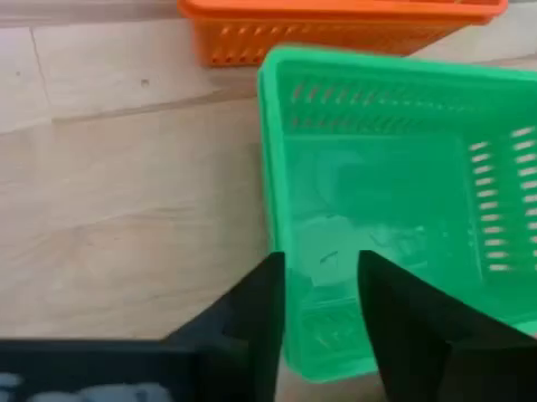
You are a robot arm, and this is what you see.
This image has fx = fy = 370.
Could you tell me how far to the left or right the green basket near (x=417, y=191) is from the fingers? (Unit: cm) 6.0 cm right
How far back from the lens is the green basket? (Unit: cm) 19.8 cm
